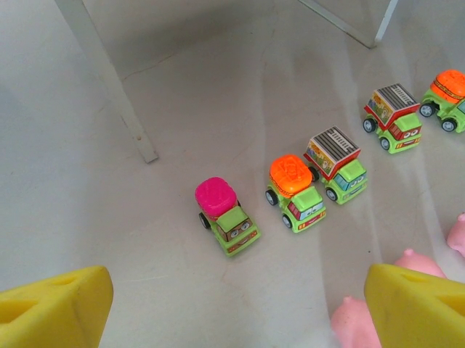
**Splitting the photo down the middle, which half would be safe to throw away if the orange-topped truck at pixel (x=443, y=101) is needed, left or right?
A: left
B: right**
A

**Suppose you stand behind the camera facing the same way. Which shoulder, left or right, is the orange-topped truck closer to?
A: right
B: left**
A

